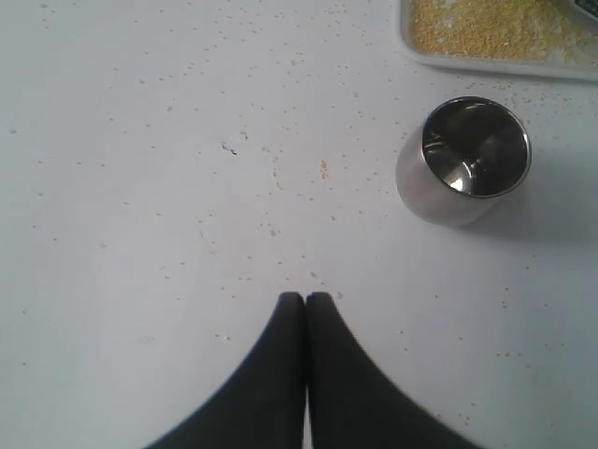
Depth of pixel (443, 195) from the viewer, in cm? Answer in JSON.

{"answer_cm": 27.7}

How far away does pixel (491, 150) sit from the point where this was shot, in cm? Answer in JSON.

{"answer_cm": 30.5}

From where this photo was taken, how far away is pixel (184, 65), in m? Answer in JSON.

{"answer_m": 0.371}

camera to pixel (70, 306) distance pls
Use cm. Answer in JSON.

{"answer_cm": 31.1}

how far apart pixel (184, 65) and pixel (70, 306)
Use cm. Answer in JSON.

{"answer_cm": 19.9}

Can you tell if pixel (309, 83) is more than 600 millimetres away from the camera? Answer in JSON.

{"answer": false}

